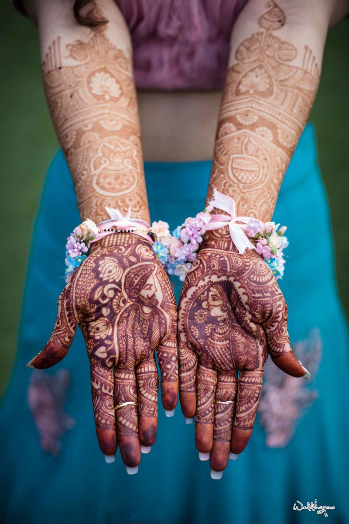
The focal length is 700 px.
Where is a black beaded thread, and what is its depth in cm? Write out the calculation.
Pixel: (123, 230)
Endpoints: (102, 229), (150, 233)
Size in pixels = √((150 - 102)² + (233 - 229)²) = 48 px
Physical size ≈ 4.0 cm
Depth = focal length × physical size / size in pixels = 700 × 4.0 / 48 = 58.3 cm
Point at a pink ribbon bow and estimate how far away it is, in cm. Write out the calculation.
Pixel: (230, 221)
Endpoints: (213, 189), (248, 249)
Size in pixels = √((248 - 213)² + (249 - 189)²) = 69 px
Physical size ≈ 5.8 cm
Depth = focal length × physical size / size in pixels = 700 × 5.8 / 69 = 58.8 cm
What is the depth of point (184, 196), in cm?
68.4
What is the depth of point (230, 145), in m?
0.615
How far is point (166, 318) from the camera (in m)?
0.560
